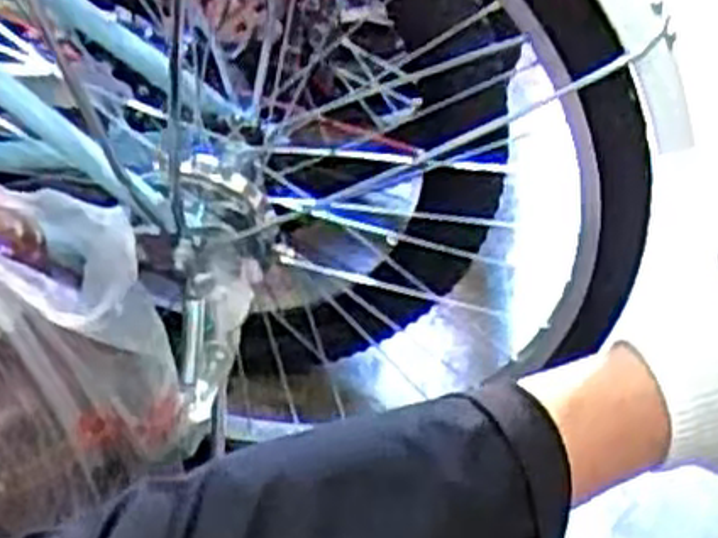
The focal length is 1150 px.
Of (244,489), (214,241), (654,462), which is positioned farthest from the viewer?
(214,241)

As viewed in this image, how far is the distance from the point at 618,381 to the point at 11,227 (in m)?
0.392

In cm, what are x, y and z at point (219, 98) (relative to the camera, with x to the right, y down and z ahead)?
(-10.0, -12.1, 82.4)

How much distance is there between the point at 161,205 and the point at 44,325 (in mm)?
134

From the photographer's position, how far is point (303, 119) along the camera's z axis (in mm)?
827

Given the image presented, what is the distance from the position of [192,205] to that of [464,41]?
20.3cm

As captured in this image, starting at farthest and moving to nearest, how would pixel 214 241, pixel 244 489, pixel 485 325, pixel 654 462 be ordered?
pixel 485 325, pixel 214 241, pixel 654 462, pixel 244 489

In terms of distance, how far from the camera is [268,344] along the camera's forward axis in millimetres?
1043

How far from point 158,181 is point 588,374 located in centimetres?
30.7

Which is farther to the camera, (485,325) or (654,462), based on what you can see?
(485,325)

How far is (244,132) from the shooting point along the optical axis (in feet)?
2.731

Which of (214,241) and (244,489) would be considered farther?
(214,241)

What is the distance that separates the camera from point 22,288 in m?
0.635

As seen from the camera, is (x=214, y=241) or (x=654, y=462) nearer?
(x=654, y=462)

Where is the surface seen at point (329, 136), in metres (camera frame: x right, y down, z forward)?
(-0.022, -0.094, 0.820)

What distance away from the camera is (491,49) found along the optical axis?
748 millimetres

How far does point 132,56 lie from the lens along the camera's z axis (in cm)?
81.4

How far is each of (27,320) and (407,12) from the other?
36.4cm

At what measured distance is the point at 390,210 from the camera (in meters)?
0.831

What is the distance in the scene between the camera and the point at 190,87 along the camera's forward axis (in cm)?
82.5

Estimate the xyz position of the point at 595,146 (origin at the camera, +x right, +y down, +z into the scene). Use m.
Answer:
(0.143, -0.074, 0.708)

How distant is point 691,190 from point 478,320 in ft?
1.379

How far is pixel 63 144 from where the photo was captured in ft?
2.492
